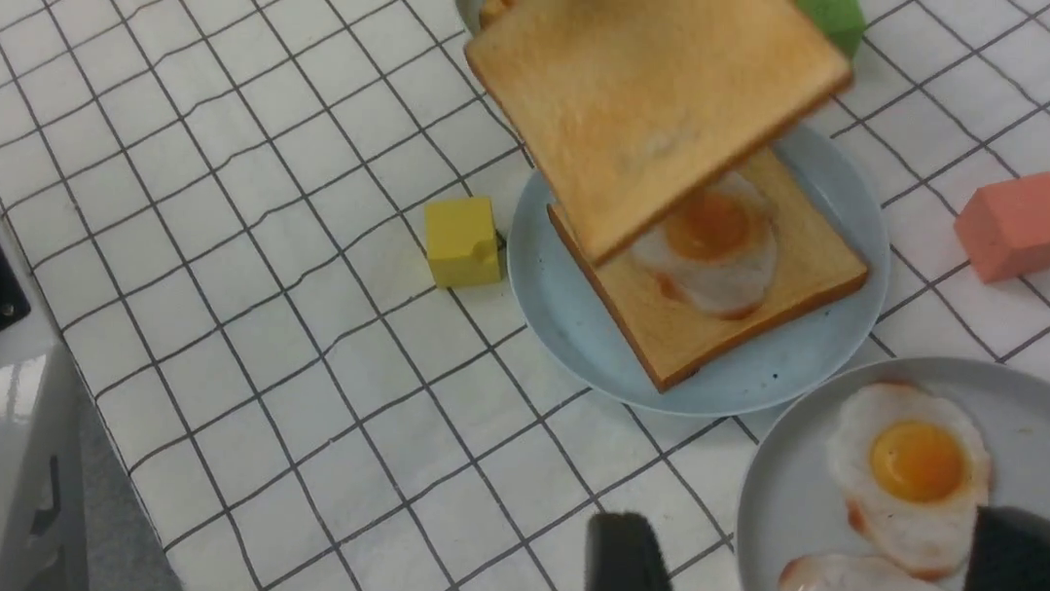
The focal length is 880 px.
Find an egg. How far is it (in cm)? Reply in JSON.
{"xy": [909, 456], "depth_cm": 40.4}
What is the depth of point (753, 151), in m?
0.347
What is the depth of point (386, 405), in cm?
46.0
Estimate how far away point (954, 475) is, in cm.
40.0
